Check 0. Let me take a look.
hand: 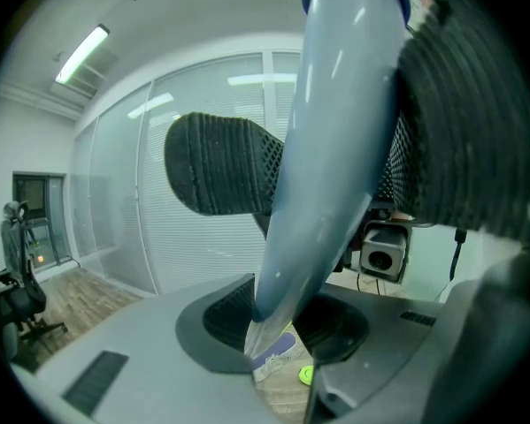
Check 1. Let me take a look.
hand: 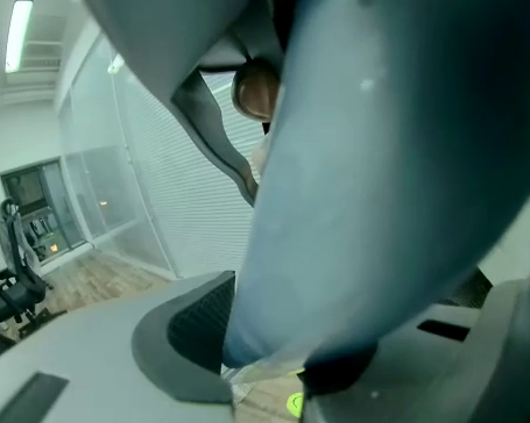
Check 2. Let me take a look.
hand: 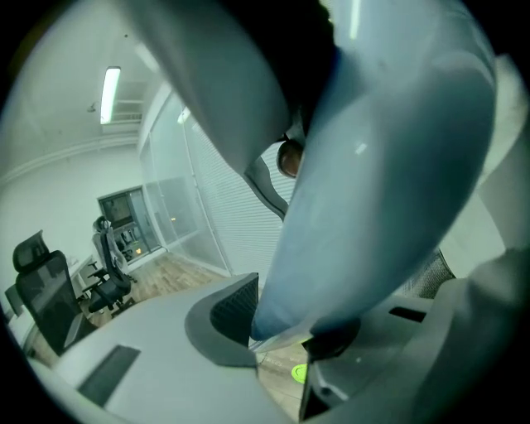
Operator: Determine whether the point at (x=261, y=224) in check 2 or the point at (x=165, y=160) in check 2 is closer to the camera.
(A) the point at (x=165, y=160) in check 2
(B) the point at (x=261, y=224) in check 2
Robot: B
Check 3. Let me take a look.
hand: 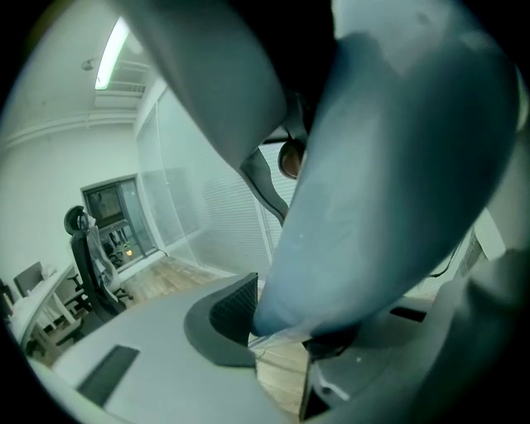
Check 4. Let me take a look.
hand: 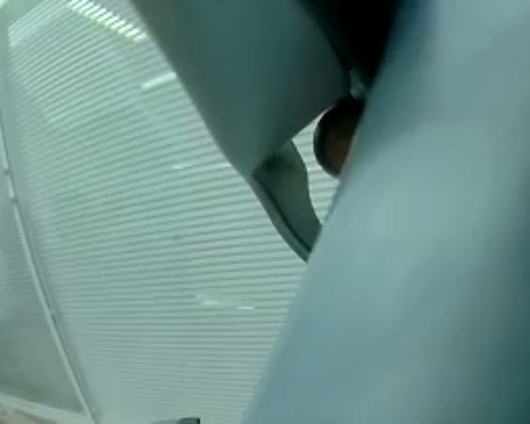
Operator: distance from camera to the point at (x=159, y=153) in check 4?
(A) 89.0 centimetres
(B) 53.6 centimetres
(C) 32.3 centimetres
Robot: A
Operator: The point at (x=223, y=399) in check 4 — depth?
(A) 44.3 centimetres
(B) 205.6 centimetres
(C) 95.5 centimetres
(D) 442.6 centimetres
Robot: C
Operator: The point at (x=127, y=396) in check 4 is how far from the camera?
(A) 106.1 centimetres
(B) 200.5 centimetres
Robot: A
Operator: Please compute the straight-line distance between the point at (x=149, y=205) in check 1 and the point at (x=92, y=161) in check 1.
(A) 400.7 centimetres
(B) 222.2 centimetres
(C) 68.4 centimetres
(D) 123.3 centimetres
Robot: D
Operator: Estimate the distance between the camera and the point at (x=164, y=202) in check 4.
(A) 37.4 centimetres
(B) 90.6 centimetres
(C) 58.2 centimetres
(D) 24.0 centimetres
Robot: B
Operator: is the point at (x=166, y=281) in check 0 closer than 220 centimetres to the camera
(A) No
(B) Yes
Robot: B
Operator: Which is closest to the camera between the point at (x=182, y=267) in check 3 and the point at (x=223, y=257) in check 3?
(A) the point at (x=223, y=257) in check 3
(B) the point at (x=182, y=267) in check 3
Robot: A
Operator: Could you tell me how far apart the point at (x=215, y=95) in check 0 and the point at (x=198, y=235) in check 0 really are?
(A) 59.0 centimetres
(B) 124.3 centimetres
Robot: B
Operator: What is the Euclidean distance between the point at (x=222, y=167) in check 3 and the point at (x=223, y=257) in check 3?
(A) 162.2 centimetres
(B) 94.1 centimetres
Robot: B
